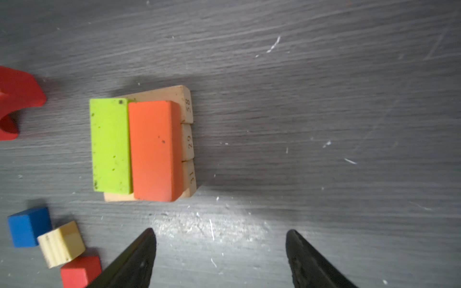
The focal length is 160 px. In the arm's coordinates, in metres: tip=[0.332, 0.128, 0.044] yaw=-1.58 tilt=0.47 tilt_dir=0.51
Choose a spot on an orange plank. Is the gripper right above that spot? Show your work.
Orange plank: at (154, 117)
Where the gripper would land: (231, 210)
Gap right in the picture ≈ -0.043 m
Gap up in the picture ≈ 0.066 m
Picture right, in the arm's axes = (cos(yaw), sin(yaw)) = (cos(-1.58), sin(-1.58)) = (-0.009, -1.000)
Picture up, in the arm's axes = (-sin(yaw), cos(yaw)) = (1.000, -0.009)
Move = gap right · picture right + gap up · picture up = -0.043 · (-0.009, -1.000) + 0.066 · (1.000, -0.009) = (0.066, 0.042) m
Target = tip + move = (0.332, 0.128) + (0.066, 0.042) = (0.398, 0.170) m
Distance to move = √(0.066² + 0.042²) = 0.078 m
Lined up (within 0.02 m)? 0.078 ≥ 0.02, so no
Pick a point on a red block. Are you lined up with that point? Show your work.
Red block: at (80, 271)
Where the gripper would land: (231, 210)
Gap right in the picture ≈ -0.135 m
Gap up in the picture ≈ -0.061 m
Picture right, in the arm's axes = (cos(yaw), sin(yaw)) = (cos(-1.58), sin(-1.58)) = (-0.009, -1.000)
Picture up, in the arm's axes = (-sin(yaw), cos(yaw)) = (1.000, -0.009)
Move = gap right · picture right + gap up · picture up = -0.135 · (-0.009, -1.000) + (-0.061) · (1.000, -0.009) = (-0.060, 0.136) m
Target = tip + move = (0.332, 0.128) + (-0.060, 0.136) = (0.272, 0.264) m
Distance to move = √((-0.060)² + 0.136²) = 0.149 m
Lined up (within 0.02 m)? 0.149 ≥ 0.02, so no
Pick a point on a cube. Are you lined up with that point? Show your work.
Cube: at (61, 243)
Where the gripper would land: (231, 210)
Gap right in the picture ≈ -0.155 m
Gap up in the picture ≈ -0.038 m
Picture right, in the arm's axes = (cos(yaw), sin(yaw)) = (cos(-1.58), sin(-1.58)) = (-0.009, -1.000)
Picture up, in the arm's axes = (-sin(yaw), cos(yaw)) = (1.000, -0.009)
Move = gap right · picture right + gap up · picture up = -0.155 · (-0.009, -1.000) + (-0.038) · (1.000, -0.009) = (-0.037, 0.155) m
Target = tip + move = (0.332, 0.128) + (-0.037, 0.155) = (0.295, 0.283) m
Distance to move = √((-0.037)² + 0.155²) = 0.159 m
Lined up (within 0.02 m)? 0.159 ≥ 0.02, so no
